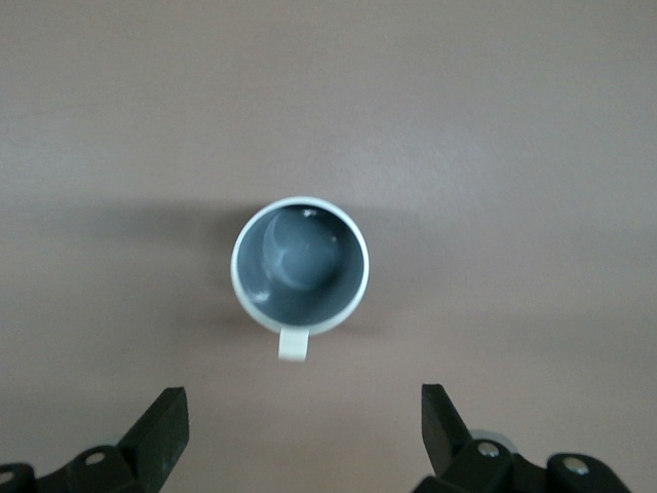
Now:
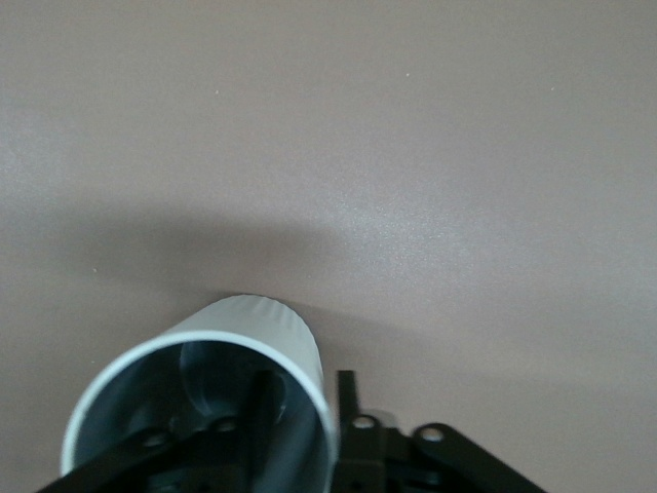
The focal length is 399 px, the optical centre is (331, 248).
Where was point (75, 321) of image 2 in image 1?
[199, 229]
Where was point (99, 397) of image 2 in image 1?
[242, 240]
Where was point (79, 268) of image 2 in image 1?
[196, 195]
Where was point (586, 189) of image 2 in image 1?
[522, 94]
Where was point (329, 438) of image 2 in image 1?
[363, 243]
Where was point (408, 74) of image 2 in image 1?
[387, 33]
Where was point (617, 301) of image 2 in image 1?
[552, 169]
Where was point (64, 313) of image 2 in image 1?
[191, 225]
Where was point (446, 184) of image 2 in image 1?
[422, 105]
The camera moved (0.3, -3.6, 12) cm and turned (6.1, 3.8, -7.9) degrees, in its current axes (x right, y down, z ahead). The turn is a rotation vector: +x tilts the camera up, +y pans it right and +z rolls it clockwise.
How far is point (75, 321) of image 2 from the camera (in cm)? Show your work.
In image 1: (199, 229)
Lens distortion: small
With the camera's turn undone = (199, 229) rotated by (-6.1, -3.8, 7.9) degrees = (170, 251)
Parallax in x = 170 - 75 = 95 px
Pixels from centre = 170 - 331 = -161 px
Depth = (focal length · move right - pixels from centre · move ahead) / parallax = (399 · 0.3 - (-161) · 12) / 95 = (119.7 - (-1932)) / 95 = 2051.7 / 95 = 21.6 cm
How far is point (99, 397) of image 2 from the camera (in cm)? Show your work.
In image 1: (242, 240)
Lens distortion: small
With the camera's turn undone = (242, 240) rotated by (-6.1, -3.8, 7.9) degrees = (213, 268)
Parallax in y = 268 - 397 = -129 px
Pixels from centre = 268 - 248 = 20 px
Depth = (focal length · move down - pixels from centre · move ahead) / parallax = (399 · (-3.6) - 20 · 12) / (-129) = (-1436.4 - 240) / (-129) = -1676.4 / (-129) = 13.0 cm
